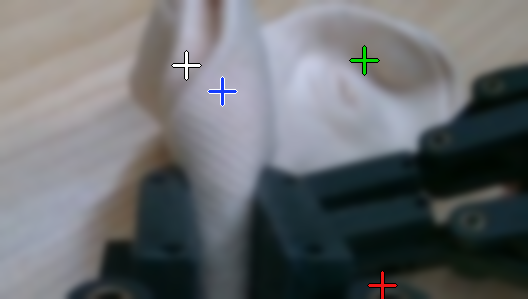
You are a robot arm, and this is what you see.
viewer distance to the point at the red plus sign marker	75 mm
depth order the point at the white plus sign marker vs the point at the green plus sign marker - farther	The point at the green plus sign marker
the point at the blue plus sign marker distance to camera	102 mm
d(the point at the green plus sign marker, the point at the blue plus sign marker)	105 mm
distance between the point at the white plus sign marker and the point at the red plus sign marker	55 mm
